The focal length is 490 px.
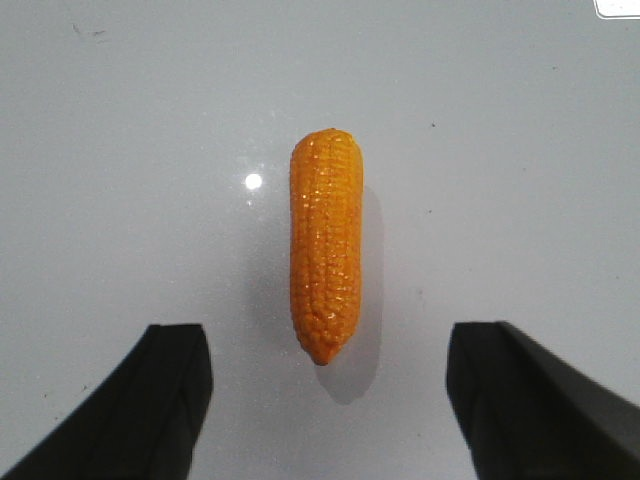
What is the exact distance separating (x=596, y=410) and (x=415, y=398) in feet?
0.654

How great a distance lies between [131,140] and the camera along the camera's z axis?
13.96 inches

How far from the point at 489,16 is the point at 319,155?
194 millimetres

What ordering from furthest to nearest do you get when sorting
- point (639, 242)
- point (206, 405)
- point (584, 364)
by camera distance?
point (639, 242) → point (584, 364) → point (206, 405)

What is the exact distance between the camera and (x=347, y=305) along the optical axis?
0.253 meters

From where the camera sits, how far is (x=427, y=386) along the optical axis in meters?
0.266

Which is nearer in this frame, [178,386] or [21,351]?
[178,386]

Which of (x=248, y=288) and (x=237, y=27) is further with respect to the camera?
(x=237, y=27)

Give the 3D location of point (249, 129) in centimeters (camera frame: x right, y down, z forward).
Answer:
(-4.8, -7.0, 34.9)

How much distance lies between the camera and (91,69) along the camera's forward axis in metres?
0.388

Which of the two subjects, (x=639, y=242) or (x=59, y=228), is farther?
(x=59, y=228)

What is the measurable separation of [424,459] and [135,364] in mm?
203

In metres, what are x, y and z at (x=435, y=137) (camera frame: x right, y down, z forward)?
(0.079, -0.061, 0.330)

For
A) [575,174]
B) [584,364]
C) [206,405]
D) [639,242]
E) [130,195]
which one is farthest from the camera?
[130,195]

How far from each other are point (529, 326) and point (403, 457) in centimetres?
9.8

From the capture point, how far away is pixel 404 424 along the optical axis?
0.851 feet

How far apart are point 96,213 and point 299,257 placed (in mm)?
156

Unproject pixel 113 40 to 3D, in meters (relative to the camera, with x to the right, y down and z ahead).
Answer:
(-0.164, -0.151, 0.400)

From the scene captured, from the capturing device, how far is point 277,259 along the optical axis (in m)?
0.305

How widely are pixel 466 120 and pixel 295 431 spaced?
0.735ft

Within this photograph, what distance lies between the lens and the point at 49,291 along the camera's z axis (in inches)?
12.20

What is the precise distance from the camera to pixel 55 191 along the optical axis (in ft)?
1.119

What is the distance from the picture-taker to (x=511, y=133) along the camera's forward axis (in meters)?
0.325
